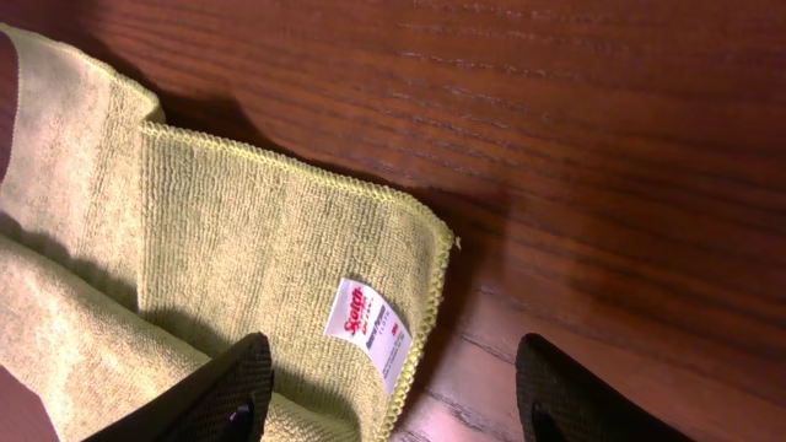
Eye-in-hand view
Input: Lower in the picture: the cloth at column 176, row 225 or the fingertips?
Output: the fingertips
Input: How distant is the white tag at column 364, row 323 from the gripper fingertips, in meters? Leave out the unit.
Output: 0.047
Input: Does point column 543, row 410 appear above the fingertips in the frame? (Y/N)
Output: N
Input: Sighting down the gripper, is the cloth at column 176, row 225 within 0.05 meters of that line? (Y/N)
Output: N
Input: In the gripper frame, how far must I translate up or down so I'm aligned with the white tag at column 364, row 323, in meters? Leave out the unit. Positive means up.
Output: -0.021
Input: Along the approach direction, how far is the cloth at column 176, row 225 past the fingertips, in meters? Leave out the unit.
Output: 0.086
